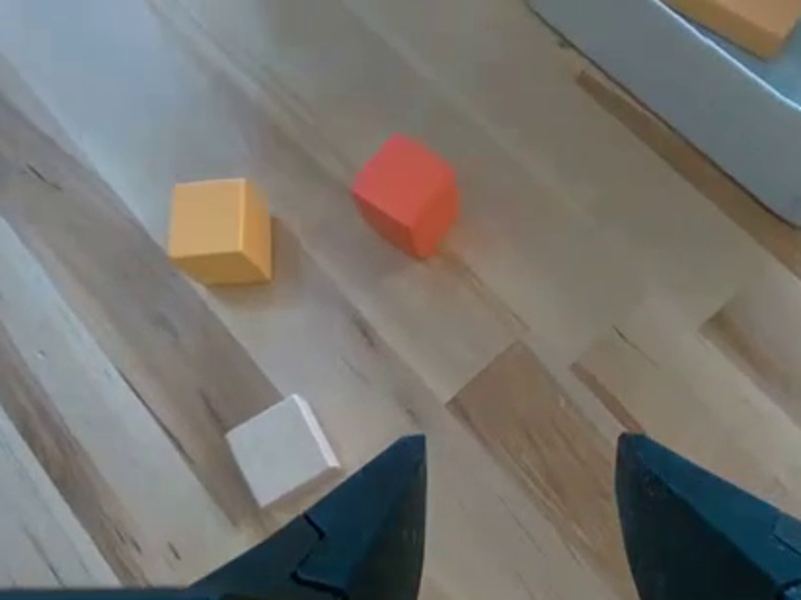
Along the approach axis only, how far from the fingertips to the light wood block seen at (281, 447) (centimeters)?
10.3 cm.
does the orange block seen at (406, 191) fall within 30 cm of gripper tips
Yes.
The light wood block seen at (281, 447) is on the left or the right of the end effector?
Left.
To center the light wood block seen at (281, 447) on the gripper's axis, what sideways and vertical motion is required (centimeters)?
Left by 7.8 cm; down by 5.5 cm.
